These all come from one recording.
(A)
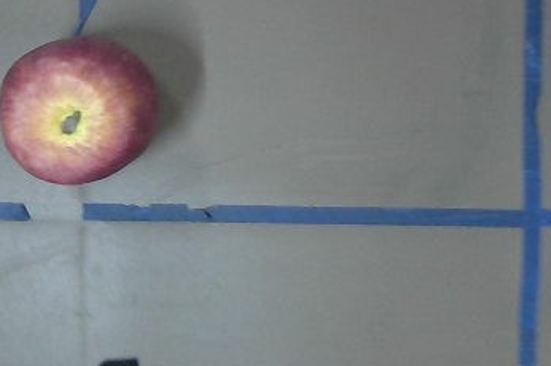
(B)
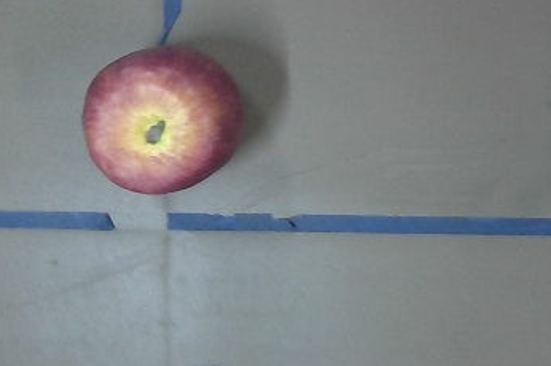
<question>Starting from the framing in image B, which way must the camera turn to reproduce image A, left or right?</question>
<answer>Right</answer>
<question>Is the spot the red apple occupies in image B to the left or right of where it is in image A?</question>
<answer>Right</answer>
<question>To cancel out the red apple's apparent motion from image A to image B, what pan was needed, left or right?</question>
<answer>Right</answer>
